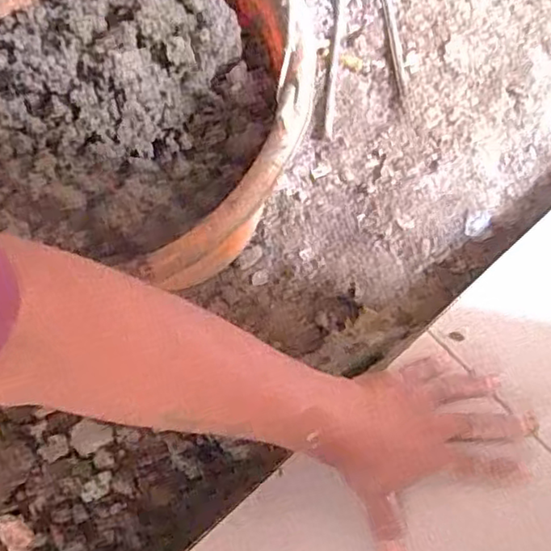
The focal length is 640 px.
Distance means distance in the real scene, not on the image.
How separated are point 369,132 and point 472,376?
0.26 metres

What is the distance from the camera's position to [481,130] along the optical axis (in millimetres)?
633

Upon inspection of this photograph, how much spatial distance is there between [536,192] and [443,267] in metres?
0.12

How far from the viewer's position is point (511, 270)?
553 millimetres

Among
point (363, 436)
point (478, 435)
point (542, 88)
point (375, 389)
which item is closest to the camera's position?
point (363, 436)

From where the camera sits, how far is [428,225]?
59.7 centimetres

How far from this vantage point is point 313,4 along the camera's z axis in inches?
27.03

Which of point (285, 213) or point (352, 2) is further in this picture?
point (352, 2)

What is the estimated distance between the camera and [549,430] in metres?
0.51

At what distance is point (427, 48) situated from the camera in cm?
67.0

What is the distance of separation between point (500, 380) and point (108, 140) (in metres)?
0.35

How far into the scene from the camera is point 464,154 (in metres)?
0.62

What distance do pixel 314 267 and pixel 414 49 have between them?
0.27m

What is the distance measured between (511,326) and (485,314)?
2.2 cm

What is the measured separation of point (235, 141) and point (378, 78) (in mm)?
288

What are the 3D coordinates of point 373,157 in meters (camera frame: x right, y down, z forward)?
(0.093, -0.113, 0.620)

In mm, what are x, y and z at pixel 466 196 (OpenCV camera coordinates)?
(177, -74, 608)

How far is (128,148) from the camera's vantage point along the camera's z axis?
0.41 m

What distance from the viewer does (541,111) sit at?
642 mm

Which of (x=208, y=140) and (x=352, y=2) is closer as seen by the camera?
(x=208, y=140)

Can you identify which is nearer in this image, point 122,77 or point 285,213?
point 122,77

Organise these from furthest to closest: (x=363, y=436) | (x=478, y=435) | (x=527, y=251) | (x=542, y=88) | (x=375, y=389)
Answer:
1. (x=542, y=88)
2. (x=527, y=251)
3. (x=478, y=435)
4. (x=375, y=389)
5. (x=363, y=436)

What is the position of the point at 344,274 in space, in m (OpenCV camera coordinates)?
(0.060, -0.001, 0.573)
